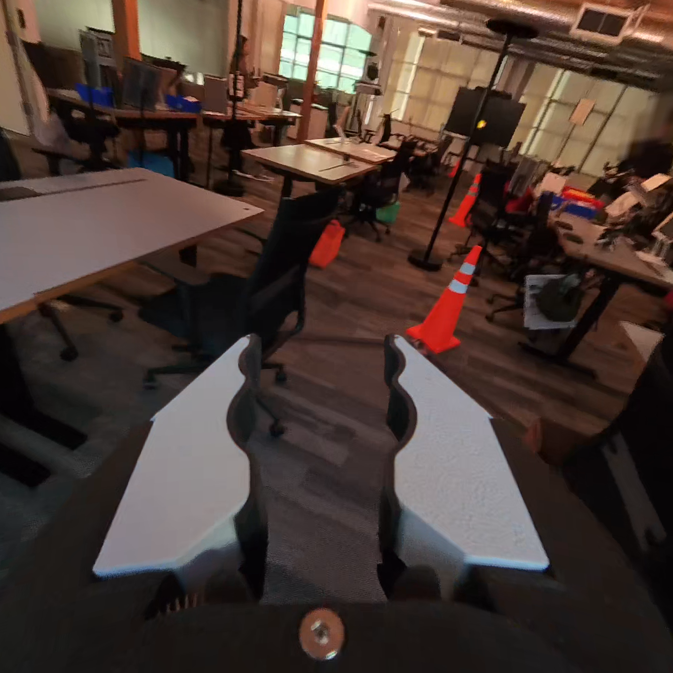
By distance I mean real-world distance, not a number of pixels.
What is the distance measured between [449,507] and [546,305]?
289.6 cm

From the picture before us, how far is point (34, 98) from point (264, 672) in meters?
6.356

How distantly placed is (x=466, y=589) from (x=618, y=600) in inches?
0.85

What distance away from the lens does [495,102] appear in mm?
5341

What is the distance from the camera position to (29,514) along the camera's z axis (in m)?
1.146

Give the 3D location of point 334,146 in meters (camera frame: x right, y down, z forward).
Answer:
(-0.039, -1.899, 4.029)

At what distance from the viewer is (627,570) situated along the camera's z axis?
0.194 feet

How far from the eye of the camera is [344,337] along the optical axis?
253.5cm

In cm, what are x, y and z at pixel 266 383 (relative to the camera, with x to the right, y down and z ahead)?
(-37.1, 25.4, 195.0)

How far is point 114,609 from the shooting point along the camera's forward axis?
5.2cm

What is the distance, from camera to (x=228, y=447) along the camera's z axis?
8.3 cm

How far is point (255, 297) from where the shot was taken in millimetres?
1286

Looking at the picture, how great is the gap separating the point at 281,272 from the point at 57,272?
0.663 m

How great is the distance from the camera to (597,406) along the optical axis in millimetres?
2550

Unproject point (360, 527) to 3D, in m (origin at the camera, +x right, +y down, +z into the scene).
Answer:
(0.086, 0.735, 1.390)

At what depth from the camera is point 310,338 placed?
7.941 feet

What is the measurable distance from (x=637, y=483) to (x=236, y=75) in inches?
187.12

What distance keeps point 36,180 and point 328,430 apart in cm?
162.7
